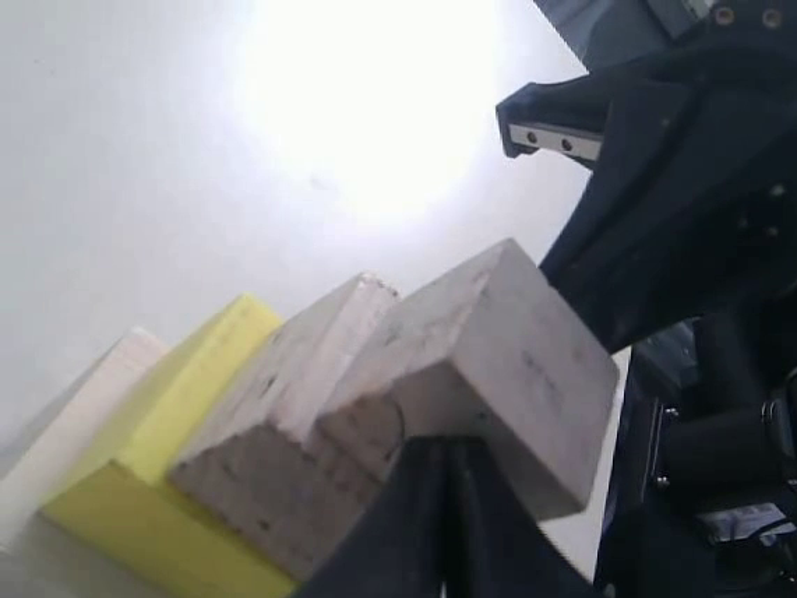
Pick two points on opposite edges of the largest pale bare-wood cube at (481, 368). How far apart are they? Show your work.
True size ≈ 5.2 cm
Edges: (368, 341), (611, 400)
Apparent size = sqrt((611 - 368)^2 + (400 - 341)^2) = 250 px
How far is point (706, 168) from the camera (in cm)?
16.4
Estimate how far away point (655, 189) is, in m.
0.168
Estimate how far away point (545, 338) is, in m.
0.133
